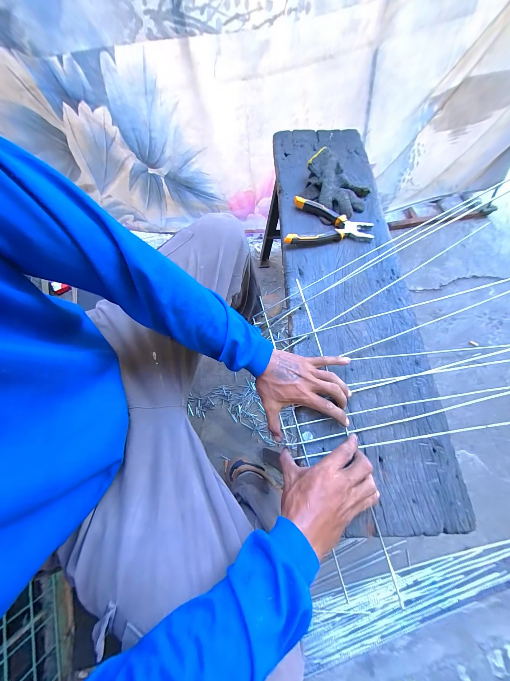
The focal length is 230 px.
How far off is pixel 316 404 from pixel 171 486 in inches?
9.20

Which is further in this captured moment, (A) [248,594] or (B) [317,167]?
(B) [317,167]

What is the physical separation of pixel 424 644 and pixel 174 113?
1.514m

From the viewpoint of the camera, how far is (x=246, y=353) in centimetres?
34.4

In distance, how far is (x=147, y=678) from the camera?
0.593 ft

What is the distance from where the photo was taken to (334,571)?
24.84 inches

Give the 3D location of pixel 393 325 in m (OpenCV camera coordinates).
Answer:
(0.269, -0.030, 0.445)

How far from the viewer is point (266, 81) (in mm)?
667

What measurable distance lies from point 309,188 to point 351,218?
0.404 ft

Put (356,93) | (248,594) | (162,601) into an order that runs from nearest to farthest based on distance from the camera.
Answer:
(248,594)
(162,601)
(356,93)

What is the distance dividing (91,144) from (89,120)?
6.4cm

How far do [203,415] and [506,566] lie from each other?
93.7 centimetres

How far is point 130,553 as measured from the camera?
0.906 feet

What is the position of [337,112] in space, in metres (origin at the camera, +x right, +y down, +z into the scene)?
(0.276, -0.768, 0.772)

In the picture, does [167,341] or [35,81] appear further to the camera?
[35,81]

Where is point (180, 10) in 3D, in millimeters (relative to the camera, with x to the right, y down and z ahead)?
(-176, -775, 540)

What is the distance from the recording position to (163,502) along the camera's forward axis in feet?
0.978

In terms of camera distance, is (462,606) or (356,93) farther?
(356,93)

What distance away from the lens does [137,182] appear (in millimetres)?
787

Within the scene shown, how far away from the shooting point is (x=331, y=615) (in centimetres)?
59.6

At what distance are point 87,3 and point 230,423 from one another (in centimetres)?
105.6

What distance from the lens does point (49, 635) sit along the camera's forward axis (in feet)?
1.804

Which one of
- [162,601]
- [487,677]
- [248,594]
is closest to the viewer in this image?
[248,594]
